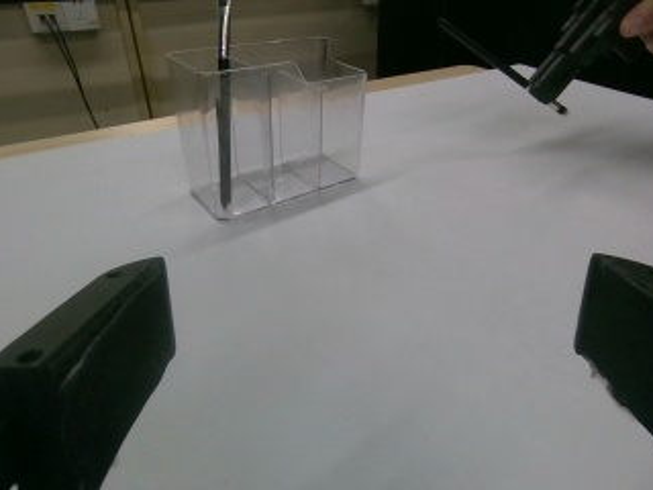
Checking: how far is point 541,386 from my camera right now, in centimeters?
20.4 centimeters
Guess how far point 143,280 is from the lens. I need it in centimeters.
8.1 centimeters
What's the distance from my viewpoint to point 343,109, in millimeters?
321 millimeters
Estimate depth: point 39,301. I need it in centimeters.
24.2 centimeters
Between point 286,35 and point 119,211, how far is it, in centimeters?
150.0 centimeters
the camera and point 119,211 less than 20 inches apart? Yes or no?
yes
